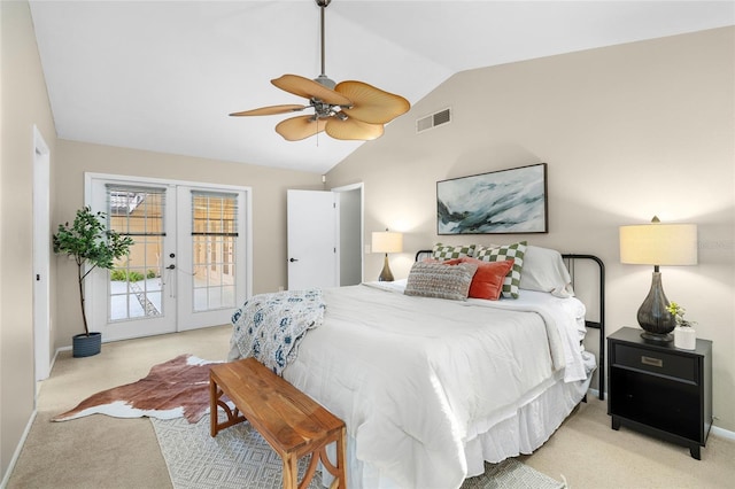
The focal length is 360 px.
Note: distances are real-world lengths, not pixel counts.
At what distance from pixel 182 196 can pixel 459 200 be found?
3.58m

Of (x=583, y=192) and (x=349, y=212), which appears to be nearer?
(x=583, y=192)

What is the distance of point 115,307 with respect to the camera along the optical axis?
4375 millimetres

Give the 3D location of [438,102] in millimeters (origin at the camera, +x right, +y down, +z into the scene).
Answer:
(798, -1603, 4023)

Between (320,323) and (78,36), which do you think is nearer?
(320,323)

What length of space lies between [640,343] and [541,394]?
28.3 inches

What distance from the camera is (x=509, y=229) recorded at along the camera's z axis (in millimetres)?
3365

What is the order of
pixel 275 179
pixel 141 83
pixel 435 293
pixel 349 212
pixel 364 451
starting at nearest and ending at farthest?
1. pixel 364 451
2. pixel 435 293
3. pixel 141 83
4. pixel 275 179
5. pixel 349 212

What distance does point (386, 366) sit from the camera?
153 cm

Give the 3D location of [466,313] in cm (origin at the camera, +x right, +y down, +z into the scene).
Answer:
(62, 44, 223)

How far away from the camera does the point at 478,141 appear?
364cm

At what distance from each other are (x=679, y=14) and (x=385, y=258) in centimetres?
336

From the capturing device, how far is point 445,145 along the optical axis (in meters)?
3.97

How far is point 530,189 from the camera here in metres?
3.21

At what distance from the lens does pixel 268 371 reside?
2145 mm

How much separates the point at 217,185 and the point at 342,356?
4.03m

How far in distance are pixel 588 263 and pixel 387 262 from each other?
89.6 inches

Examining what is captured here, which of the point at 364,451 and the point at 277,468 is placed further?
the point at 277,468

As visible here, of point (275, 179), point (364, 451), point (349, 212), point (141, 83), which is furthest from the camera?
point (349, 212)

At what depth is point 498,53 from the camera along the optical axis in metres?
3.14

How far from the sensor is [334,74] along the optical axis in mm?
3488

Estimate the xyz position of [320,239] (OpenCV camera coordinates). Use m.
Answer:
(-0.73, -0.08, 5.62)

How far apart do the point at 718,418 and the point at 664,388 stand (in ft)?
1.65
